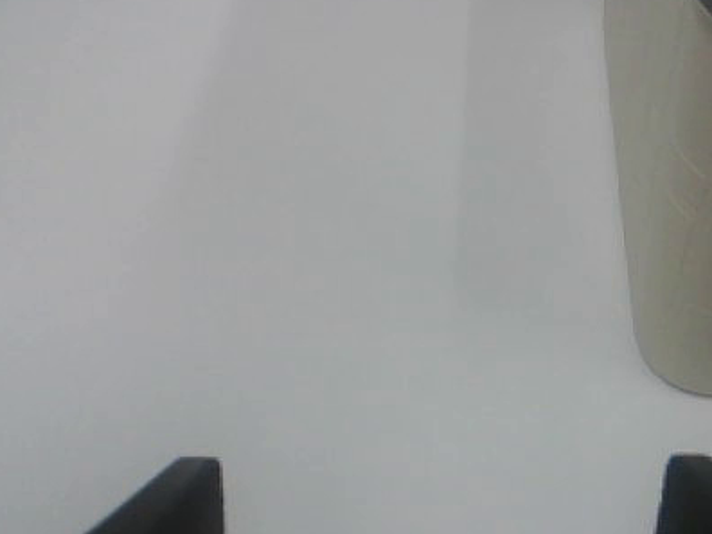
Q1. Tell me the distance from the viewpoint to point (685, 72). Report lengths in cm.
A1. 30.7 centimetres

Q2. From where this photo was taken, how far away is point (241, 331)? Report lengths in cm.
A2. 44.0 centimetres

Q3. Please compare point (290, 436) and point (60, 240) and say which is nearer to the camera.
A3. Point (290, 436)

